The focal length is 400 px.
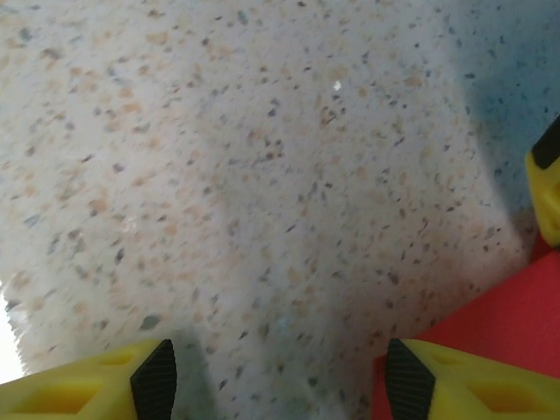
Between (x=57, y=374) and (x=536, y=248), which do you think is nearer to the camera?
(x=57, y=374)

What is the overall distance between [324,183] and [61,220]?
7.2 centimetres

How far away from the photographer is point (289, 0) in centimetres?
12.3

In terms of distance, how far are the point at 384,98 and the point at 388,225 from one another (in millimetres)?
41

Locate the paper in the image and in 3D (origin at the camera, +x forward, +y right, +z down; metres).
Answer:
(519, 320), at (0.134, 0.080, 0.037)

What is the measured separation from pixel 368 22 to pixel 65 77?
0.305 ft

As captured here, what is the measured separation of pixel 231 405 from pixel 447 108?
0.381ft

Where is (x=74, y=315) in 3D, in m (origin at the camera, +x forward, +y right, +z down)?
(0.097, -0.050, 0.026)

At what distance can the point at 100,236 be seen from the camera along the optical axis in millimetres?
100

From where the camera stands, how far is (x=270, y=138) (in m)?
0.117

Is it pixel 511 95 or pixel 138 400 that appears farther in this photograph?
pixel 511 95

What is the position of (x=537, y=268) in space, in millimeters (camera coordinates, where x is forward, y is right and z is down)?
(138, 89, 20)

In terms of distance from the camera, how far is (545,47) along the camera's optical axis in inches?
6.08

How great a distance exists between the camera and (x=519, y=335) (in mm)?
133

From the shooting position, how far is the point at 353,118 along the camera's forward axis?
0.126 m

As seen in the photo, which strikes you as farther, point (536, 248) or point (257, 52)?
point (536, 248)

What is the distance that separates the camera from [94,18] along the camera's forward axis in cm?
10.5

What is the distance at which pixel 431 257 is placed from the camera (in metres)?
0.130
